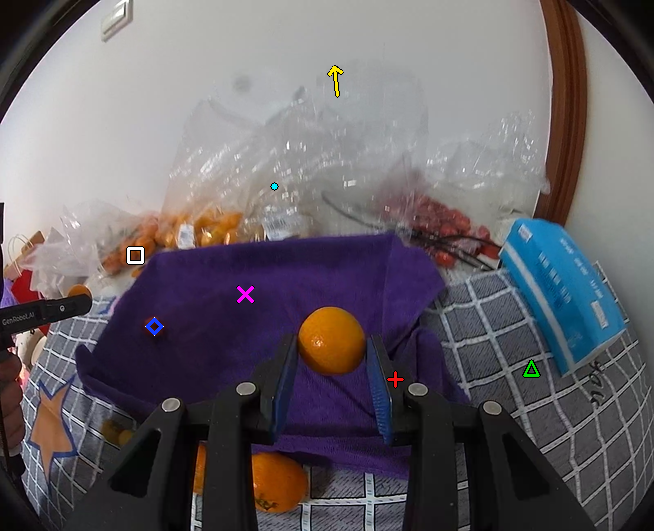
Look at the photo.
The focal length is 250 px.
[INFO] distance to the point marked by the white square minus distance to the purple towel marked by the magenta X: 9 centimeters
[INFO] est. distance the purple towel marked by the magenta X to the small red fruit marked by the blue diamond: 11 centimeters
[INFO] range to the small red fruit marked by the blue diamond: 22 centimeters
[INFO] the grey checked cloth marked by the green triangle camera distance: 15 centimeters
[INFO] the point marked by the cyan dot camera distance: 28 centimeters
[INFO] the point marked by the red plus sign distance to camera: 8 centimeters
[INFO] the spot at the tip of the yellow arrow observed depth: 26 centimeters
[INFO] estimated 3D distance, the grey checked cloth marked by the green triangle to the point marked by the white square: 57 centimeters
